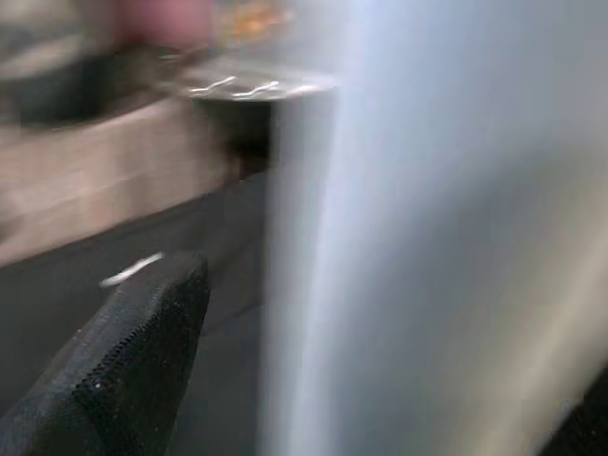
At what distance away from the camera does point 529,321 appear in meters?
0.068

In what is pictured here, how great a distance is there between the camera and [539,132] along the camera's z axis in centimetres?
5.5

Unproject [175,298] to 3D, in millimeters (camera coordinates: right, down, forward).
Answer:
(-25, 14, 77)

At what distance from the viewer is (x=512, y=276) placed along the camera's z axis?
0.062 metres

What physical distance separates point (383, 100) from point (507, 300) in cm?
3.8

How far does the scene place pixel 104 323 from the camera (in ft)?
0.212

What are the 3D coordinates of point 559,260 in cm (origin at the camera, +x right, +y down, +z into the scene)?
(4.0, 0.5, 6.1)

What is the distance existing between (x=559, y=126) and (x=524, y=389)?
4.9 cm

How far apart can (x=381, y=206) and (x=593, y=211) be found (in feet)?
0.103

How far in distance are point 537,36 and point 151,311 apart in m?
0.072

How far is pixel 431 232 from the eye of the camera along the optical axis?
2.39 inches

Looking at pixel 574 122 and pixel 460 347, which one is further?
pixel 460 347

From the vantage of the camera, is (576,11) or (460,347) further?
(460,347)

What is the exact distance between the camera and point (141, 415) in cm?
6.3

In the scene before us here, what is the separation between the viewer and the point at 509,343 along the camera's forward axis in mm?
72

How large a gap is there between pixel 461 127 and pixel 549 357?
47 mm

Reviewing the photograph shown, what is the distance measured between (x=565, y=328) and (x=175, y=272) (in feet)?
0.239

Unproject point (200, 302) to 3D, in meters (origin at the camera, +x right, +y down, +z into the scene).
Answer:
(-0.023, 0.016, 0.087)

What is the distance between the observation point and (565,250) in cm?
6.1

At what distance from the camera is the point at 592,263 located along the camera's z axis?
0.062m
